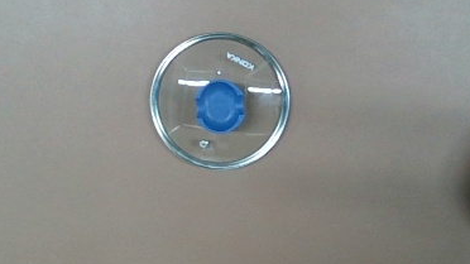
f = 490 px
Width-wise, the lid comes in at seventeen centimetres.
